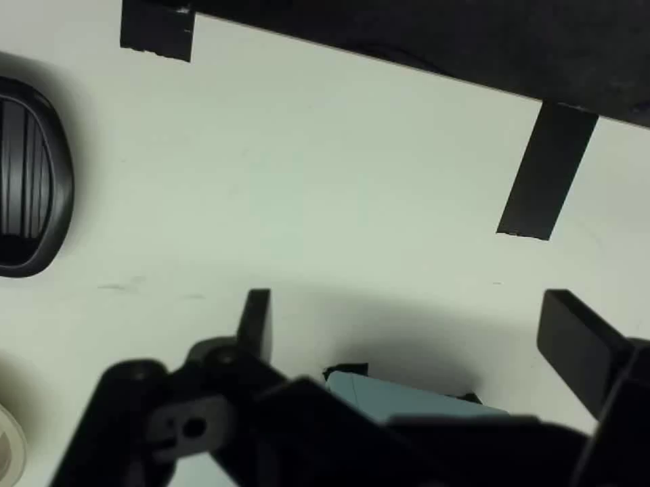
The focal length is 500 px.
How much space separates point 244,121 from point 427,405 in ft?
0.977

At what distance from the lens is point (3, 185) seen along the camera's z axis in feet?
1.250

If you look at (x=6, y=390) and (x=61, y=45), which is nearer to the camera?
(x=61, y=45)

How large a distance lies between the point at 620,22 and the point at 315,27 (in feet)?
2.205

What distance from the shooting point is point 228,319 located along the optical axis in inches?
17.87

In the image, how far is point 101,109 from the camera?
0.367 meters

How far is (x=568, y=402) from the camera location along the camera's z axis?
0.543 meters

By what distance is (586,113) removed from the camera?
0.416 meters

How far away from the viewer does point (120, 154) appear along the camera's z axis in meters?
0.383

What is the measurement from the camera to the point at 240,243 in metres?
0.425

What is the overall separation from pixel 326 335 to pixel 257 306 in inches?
13.36

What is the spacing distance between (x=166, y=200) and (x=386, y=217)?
0.185m

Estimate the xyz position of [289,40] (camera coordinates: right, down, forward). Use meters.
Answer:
(-0.026, -0.149, 0.364)

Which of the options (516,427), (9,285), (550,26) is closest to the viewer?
(516,427)

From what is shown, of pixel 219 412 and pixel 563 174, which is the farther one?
pixel 563 174

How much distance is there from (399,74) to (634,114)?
107.0 cm

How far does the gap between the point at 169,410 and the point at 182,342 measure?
0.368 metres

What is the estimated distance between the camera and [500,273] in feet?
1.531

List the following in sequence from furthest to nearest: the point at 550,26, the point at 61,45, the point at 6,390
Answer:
the point at 550,26 > the point at 6,390 > the point at 61,45

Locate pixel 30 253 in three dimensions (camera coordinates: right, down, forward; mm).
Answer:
(-235, 8, 387)

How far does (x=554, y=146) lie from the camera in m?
0.422

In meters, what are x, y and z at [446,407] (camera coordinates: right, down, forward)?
(0.112, 0.152, 0.464)

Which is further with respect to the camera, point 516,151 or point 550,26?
point 550,26
